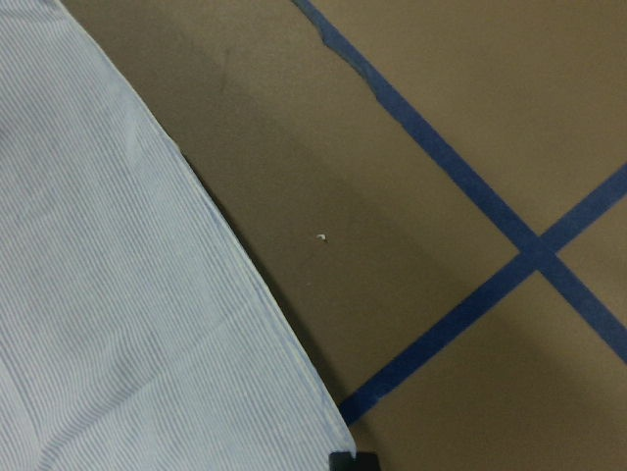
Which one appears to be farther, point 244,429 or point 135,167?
point 135,167

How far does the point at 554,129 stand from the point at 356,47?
0.101m

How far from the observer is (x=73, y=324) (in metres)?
0.234

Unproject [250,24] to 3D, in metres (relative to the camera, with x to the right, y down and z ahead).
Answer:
(-0.034, -0.110, 0.237)

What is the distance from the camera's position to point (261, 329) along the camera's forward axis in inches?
8.38

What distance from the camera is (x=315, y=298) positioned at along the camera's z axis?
0.216 m

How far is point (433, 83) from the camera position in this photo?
8.53 inches

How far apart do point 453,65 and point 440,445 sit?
175mm

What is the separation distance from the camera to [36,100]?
0.255m

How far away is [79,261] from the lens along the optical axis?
238 mm

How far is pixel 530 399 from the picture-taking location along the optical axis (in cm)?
19.4

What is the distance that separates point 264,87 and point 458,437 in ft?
0.621

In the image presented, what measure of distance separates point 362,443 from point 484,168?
13.7 cm

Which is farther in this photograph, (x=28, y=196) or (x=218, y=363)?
(x=28, y=196)

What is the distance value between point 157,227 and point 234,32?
4.31 inches

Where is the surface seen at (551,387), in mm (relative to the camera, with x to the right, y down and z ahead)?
(101, 65, 193)

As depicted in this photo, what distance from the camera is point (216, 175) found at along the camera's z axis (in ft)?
0.760

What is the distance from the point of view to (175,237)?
0.229 meters

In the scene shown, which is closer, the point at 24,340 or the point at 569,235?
the point at 569,235

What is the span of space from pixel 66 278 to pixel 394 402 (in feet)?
0.584

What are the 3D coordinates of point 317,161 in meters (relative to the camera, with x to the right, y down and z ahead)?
(0.002, -0.036, 0.223)
